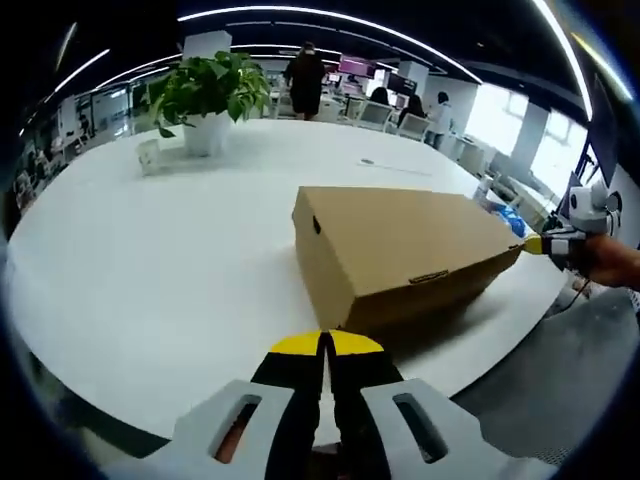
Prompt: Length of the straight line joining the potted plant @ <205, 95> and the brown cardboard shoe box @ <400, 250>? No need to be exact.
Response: 512 millimeters.

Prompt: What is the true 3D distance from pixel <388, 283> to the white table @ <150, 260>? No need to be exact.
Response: 298 millimeters.

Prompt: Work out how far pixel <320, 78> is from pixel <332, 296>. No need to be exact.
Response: 2979 millimeters.

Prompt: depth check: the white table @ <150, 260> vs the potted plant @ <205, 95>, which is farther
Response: The potted plant.

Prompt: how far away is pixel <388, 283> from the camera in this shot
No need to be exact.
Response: 128 millimeters.

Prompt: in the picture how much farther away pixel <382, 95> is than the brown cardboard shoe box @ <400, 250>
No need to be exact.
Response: 1971 millimeters.

